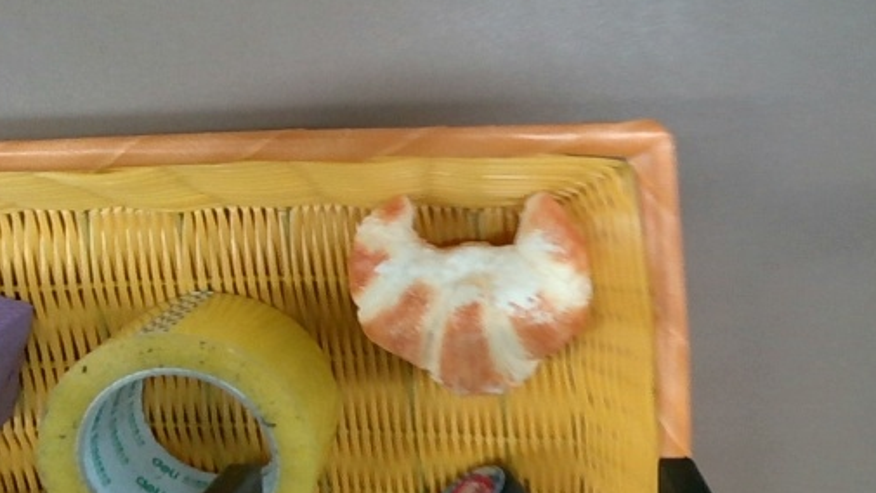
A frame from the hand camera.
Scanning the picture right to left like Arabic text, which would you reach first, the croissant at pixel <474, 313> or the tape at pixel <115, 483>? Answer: The croissant
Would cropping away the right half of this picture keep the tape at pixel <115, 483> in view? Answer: Yes
